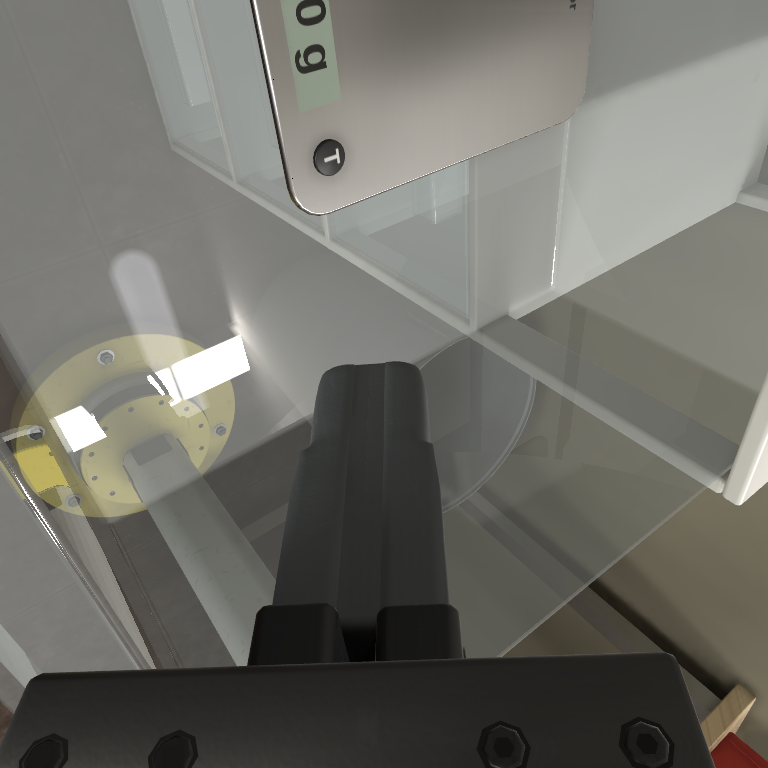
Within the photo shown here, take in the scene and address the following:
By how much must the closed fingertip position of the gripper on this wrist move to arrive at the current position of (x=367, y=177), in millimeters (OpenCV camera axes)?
(-7, -113, 216)

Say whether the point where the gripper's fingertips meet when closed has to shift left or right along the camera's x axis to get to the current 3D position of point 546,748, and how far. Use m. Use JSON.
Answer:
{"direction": "right", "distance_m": 0.017}

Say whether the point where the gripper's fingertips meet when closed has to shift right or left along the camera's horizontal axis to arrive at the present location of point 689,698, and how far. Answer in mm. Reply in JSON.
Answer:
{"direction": "right", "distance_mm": 31}

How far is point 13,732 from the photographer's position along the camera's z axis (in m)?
0.065

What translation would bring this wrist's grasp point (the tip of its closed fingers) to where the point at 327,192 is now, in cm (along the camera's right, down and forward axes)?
(-2.8, -10.2, 20.6)

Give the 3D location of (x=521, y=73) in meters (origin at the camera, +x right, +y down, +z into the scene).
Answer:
(0.080, -0.181, 0.376)

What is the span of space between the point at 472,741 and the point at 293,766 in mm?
17

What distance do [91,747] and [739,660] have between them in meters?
1.178

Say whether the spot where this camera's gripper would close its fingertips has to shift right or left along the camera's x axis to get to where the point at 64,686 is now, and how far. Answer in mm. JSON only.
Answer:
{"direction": "left", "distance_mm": 32}

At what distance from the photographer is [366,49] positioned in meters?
0.311

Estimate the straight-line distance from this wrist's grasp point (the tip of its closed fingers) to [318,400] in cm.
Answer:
1.6

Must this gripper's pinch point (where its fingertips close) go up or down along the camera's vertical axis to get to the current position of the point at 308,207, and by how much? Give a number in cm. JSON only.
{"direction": "up", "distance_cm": 9.4}

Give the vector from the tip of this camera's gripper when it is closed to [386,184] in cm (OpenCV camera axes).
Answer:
(0.3, -11.3, 22.6)

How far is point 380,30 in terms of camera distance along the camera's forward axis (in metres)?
0.310

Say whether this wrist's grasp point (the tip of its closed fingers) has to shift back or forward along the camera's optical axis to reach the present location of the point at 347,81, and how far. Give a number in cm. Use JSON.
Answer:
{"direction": "forward", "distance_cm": 18.3}

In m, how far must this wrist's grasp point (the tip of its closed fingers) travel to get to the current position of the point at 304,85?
0.224

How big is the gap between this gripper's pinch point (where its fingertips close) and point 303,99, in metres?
0.223

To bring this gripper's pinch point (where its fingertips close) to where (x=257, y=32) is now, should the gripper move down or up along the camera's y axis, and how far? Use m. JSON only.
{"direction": "up", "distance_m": 0.155}

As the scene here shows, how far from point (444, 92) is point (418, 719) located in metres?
0.346

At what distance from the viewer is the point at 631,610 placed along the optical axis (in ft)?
3.893
